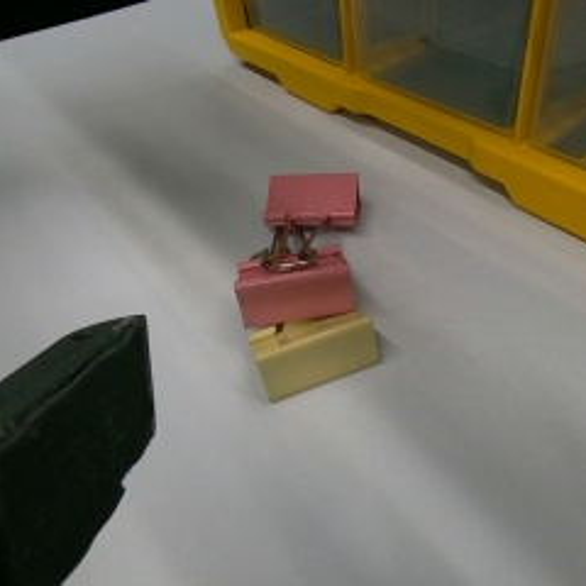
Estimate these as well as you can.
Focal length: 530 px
If I'm looking through this camera, how far away is the yellow clip @ [308, 352]?
(A) 15.3in (B) 33.3in (C) 7.1in
(C) 7.1in

Quick question, how long is the glossy pink binder clip @ [311, 201]?
(A) 2.9in (B) 1.6in
(B) 1.6in

Tell me how far it is between the yellow clip @ [308, 352] and the glossy pink binder clip @ [311, 201].
(A) 2.1in (B) 3.4in
(B) 3.4in

Give me the range from the camera to the glossy pink binder clip @ [311, 201].
(A) 9.5in (B) 6.0in (C) 2.5in (D) 3.9in
(A) 9.5in

